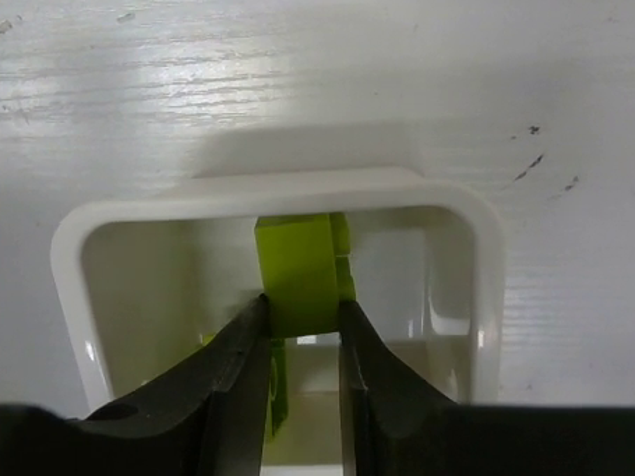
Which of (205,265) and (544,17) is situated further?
(205,265)

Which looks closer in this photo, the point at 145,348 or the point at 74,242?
the point at 74,242

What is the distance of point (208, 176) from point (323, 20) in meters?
0.059

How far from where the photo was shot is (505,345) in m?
0.191

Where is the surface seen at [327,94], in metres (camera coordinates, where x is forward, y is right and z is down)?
(0.165, 0.003, -0.043)

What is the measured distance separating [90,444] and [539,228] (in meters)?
0.162

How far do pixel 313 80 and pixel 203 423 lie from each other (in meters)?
0.116

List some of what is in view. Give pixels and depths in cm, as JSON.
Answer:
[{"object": "narrow tray", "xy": [471, 277], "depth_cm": 11.9}]

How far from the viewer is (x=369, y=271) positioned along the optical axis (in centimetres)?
18.1

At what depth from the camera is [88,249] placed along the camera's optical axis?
122 millimetres

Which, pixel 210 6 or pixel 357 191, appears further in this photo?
pixel 210 6

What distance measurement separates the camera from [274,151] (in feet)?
0.563

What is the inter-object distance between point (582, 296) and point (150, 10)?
165 mm

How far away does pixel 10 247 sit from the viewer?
18.8 cm

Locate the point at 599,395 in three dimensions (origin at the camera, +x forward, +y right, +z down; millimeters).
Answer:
(196, 103, 58)

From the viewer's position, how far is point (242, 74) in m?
0.164

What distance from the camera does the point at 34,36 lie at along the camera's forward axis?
164mm

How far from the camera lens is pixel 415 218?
17.6cm
